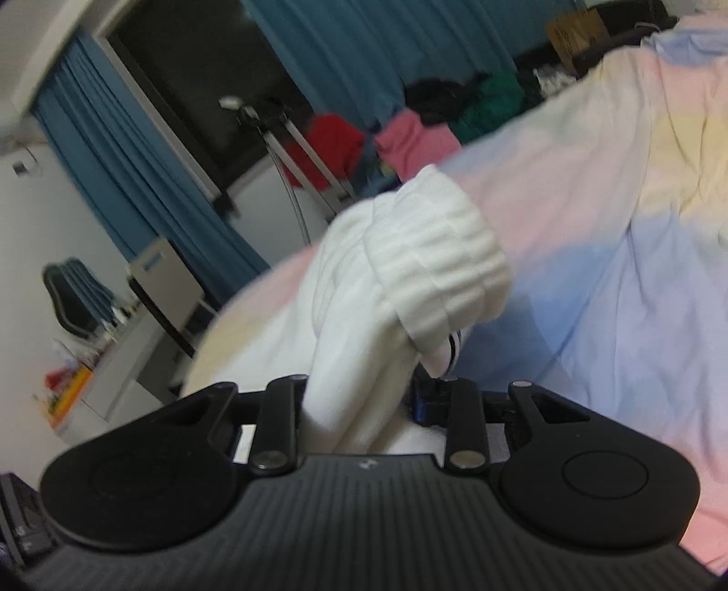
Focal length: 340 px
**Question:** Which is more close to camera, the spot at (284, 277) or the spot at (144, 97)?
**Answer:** the spot at (284, 277)

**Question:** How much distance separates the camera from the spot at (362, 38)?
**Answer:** around 4.3 feet

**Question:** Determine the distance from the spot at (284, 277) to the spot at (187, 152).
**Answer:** around 5.1 feet

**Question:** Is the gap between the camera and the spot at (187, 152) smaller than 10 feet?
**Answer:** yes

